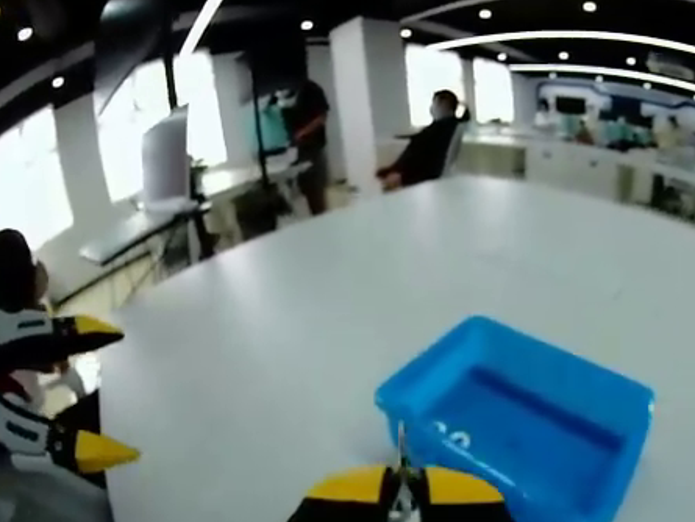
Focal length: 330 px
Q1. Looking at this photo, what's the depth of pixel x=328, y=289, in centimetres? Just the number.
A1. 47

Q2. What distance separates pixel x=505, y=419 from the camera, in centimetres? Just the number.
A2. 22

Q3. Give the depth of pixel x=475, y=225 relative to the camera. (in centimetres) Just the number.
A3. 62

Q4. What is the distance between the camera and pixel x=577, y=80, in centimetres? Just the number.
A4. 385

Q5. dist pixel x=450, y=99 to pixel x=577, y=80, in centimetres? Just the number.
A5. 424

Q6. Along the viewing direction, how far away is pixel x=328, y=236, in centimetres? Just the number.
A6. 68

